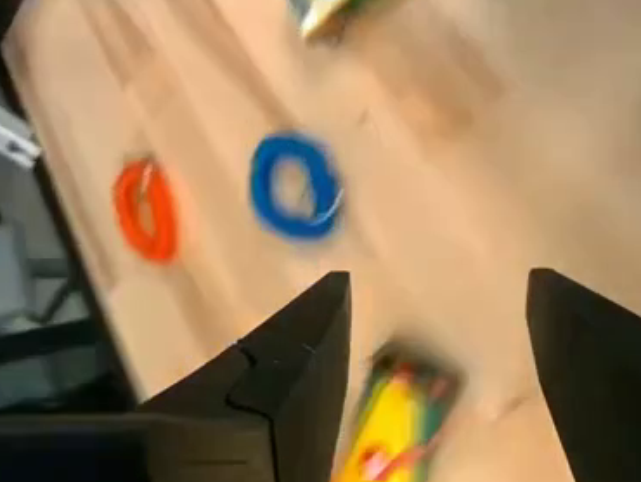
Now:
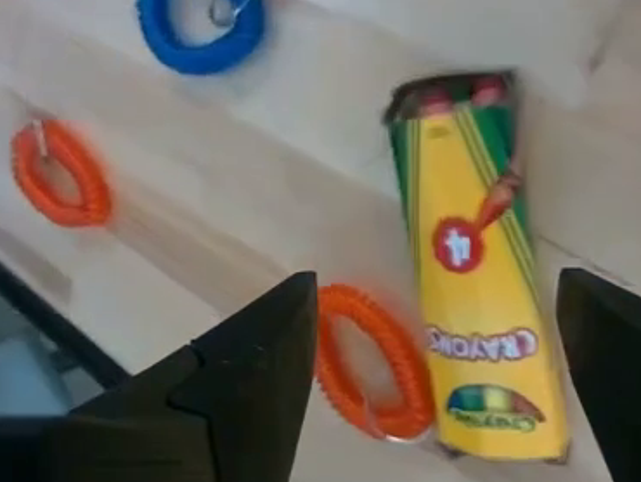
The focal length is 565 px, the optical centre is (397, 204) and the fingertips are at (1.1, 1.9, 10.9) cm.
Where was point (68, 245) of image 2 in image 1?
[129, 255]
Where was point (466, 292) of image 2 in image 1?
out of view
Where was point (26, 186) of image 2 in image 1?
[119, 201]
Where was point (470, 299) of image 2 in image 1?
out of view
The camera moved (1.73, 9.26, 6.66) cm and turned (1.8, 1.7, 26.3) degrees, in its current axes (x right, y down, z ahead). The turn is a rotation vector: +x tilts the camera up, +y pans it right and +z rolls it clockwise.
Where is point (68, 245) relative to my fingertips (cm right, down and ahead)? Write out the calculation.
Match in image 1: (129, 255)
Lens distortion: small
With the camera's turn undone = (129, 255) rotated by (-1.8, -1.7, -26.3) degrees = (163, 393)
Disparity in y = 393 - 245 = 148 px
Pixels from centre = 393 - 204 = 189 px
Depth = (focal length · move down - pixels from centre · move ahead) / disparity = (565 · 9.26 - 189 · 6.66) / 148 = (5231.9 - 1258.74) / 148 = 3973.16 / 148 = 26.8 cm
Right of the camera = (x - centre x) · depth / focal length = (68 - 397) · 26.8 / 565 = -15.6 cm
Down from the camera = (y - centre y) · depth / focal length = (245 - 204) · 26.8 / 565 = 1.9 cm
From the fingertips = (right, down, depth) - fingertips = (-15.6, 1.9, 26.8) - (1.1, 1.9, 10.9) = (-16.7, 0.0, 15.9) cm
Would closing now pinch that exact spot? no
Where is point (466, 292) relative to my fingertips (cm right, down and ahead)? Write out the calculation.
Match in image 1: out of view, so can't triangulate
Estimated depth ≈ 14.7 cm
Right of the camera = (x - centre x) · depth / focal length = (466 - 397) · 14.7 / 565 = 1.8 cm
Down from the camera = (y - centre y) · depth / focal length = (292 - 204) · 14.7 / 565 = 2.3 cm
From the fingertips = (right, down, depth) - fingertips = (1.8, 2.3, 14.7) - (1.1, 1.9, 10.9) = (0.7, 0.4, 3.8) cm
Would closing now pinch that exact spot? no
